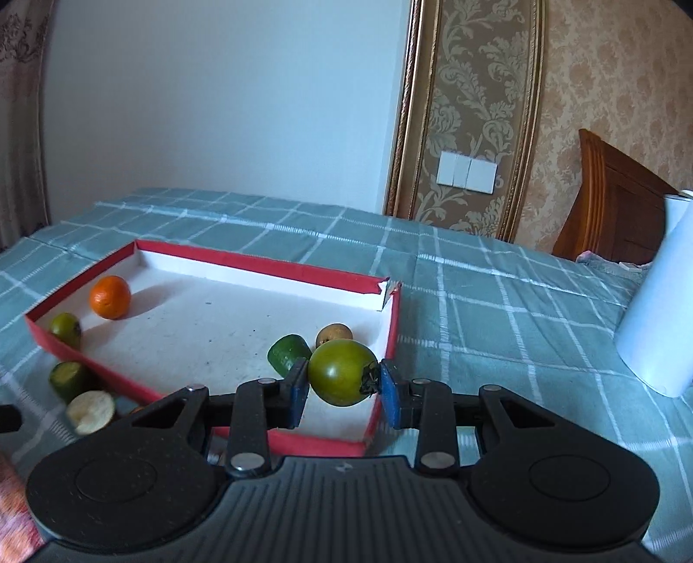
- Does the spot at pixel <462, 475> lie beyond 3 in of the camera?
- no
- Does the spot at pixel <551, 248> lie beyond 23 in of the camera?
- yes
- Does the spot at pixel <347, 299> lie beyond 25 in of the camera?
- no
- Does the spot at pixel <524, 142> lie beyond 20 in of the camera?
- yes
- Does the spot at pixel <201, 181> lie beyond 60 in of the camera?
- no
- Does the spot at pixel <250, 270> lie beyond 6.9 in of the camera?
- yes
